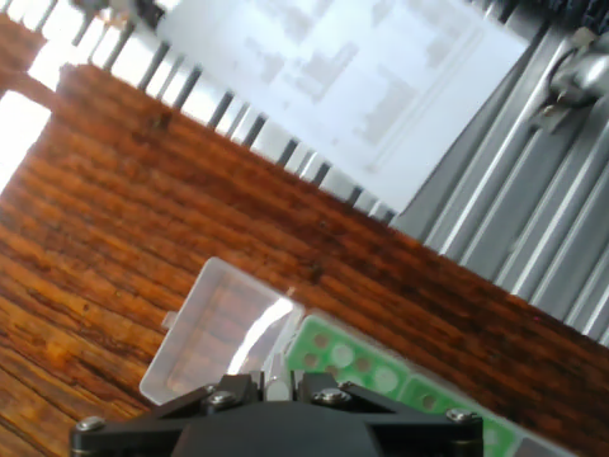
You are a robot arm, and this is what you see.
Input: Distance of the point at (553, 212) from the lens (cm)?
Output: 57.0 cm.
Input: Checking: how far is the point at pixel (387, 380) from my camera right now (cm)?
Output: 41.7 cm.
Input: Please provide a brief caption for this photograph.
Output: Open plastic case on a wooden surface
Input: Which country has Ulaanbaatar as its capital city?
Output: Mongolia
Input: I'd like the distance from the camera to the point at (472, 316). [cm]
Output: 56.4 cm.
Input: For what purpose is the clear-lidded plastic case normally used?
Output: It is normally used to store and protect small items.
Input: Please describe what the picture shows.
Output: A dark gripper is positioned above an open, clear-lidded case with a green interior on a brown wooden surface, beside a ridged metallic surface with a white printed sheet lying on it.
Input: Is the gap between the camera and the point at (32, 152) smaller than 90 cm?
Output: Yes.
